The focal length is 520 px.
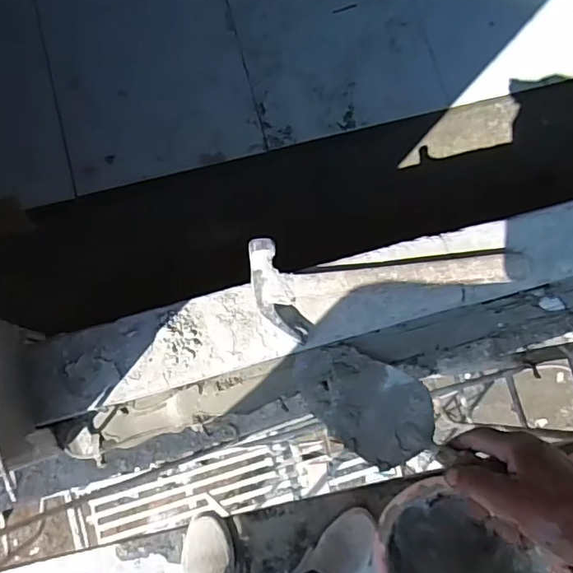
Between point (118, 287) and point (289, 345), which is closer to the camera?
point (289, 345)

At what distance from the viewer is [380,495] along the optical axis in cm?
109.0

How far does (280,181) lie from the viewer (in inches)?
58.74

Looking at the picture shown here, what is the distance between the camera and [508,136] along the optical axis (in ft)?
4.674

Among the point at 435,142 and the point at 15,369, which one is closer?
the point at 15,369

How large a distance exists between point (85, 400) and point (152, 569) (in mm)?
779

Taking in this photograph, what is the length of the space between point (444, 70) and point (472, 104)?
119 millimetres

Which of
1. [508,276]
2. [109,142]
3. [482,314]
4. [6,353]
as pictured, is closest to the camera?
[6,353]

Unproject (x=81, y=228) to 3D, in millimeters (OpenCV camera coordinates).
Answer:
(-522, -147, 1325)

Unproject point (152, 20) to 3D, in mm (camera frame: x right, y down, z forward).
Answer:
(-373, -740, 1457)

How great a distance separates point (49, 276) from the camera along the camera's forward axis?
131.4cm

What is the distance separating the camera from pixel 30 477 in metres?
1.538

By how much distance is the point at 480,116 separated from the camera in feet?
4.750

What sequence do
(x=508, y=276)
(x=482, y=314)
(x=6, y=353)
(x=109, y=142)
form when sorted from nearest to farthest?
(x=6, y=353) < (x=508, y=276) < (x=482, y=314) < (x=109, y=142)

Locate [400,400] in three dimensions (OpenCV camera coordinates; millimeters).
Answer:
(116, 117, 538)

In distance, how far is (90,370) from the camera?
48.4 cm

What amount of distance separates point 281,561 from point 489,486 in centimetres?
79.5

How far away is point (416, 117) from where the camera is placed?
143.5cm

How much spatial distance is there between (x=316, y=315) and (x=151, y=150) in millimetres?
993

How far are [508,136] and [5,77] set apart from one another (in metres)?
1.313

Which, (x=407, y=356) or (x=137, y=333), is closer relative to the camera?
(x=137, y=333)

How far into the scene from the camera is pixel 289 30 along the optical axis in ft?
4.653

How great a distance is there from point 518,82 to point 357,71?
0.432m
